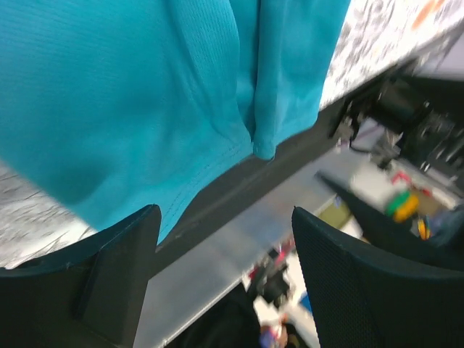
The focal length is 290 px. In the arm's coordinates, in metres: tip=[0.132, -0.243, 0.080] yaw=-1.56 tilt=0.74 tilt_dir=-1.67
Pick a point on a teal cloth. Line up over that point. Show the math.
Teal cloth: pixel (134, 99)
Where the gripper would land: (163, 151)
Gap right in the picture ≈ -0.007 m
Gap up in the picture ≈ 0.042 m
Picture right, in the arm's axes = (cos(yaw), sin(yaw)) = (cos(-1.56), sin(-1.56)) = (0.011, -1.000)
Picture up, in the arm's axes = (-sin(yaw), cos(yaw)) = (1.000, 0.011)
Move = gap right · picture right + gap up · picture up = -0.007 · (0.011, -1.000) + 0.042 · (1.000, 0.011) = (0.042, 0.007) m
New position = tip + move = (0.132, -0.243) + (0.042, 0.007) = (0.174, -0.236) m
Distance to move = √(0.042² + 0.007²) = 0.043 m
Lined up already (within 0.02 m)? 0.043 ≥ 0.02, so no
